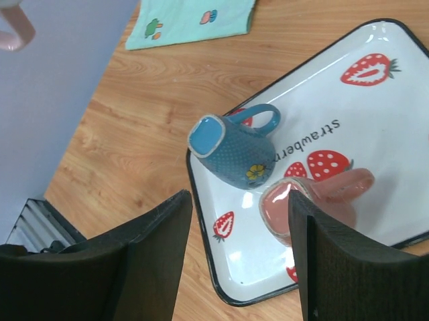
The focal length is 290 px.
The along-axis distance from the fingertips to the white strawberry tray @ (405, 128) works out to 15.4 cm.
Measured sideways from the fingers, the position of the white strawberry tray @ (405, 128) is 17.9 cm right.
